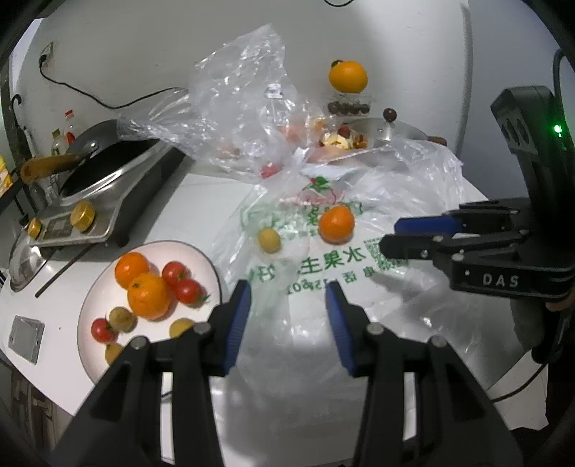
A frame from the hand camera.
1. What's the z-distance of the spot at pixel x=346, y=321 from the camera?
approximately 8.5 cm
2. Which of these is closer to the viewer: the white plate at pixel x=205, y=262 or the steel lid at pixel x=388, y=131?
the white plate
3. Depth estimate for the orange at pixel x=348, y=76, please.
approximately 41.0 cm
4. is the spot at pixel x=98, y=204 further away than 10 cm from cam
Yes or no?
yes
